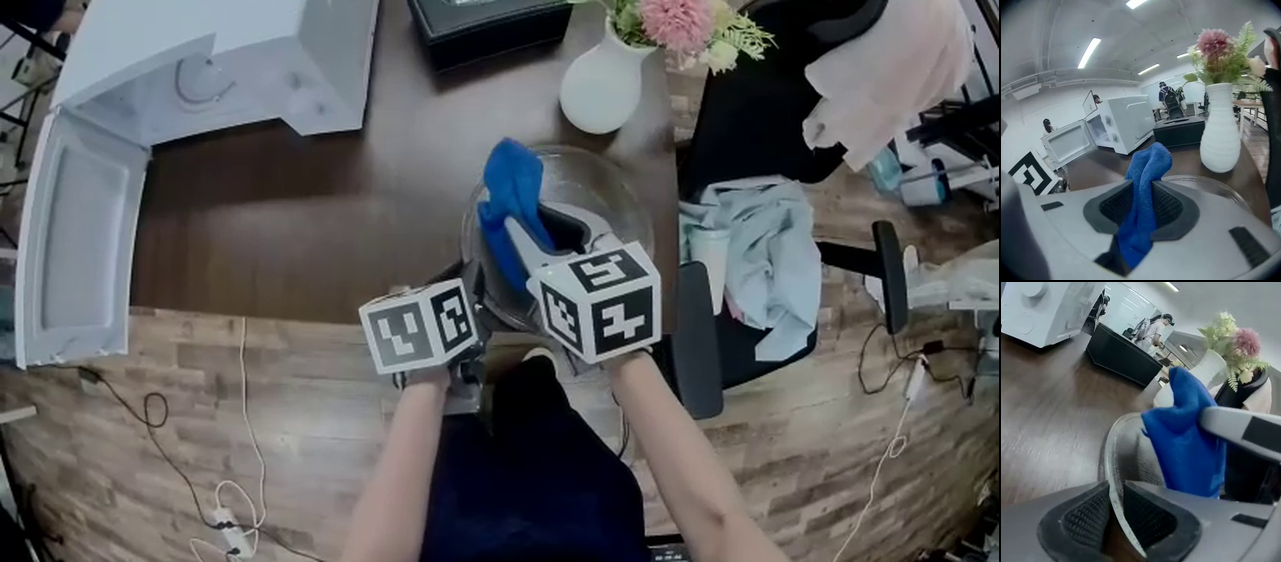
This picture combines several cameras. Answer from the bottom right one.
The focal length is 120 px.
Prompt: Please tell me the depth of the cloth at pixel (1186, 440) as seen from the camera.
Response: 120 mm.

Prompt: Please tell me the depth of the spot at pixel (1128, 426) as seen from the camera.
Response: 188 mm.

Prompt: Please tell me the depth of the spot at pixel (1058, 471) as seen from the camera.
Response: 88 mm.

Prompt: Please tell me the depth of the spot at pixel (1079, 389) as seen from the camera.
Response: 181 mm.

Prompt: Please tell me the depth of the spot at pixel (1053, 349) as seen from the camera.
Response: 206 mm.

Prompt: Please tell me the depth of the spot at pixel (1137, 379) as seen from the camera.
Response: 378 mm.

